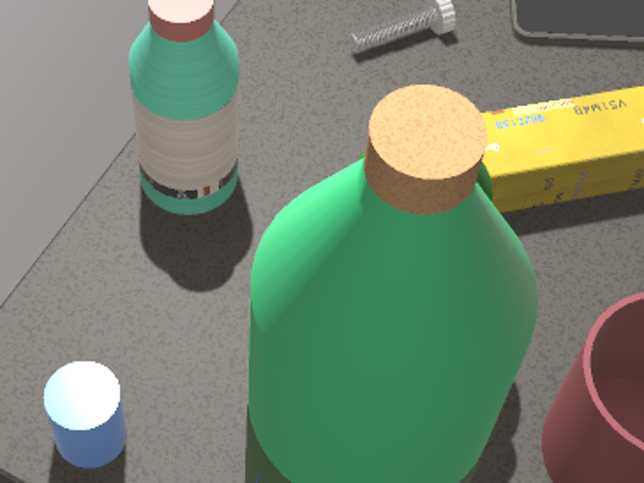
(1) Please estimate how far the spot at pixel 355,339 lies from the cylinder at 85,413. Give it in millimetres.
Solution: 243 mm
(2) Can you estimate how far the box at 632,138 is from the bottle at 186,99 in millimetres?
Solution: 239 mm
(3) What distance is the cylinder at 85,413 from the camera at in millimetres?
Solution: 563 mm
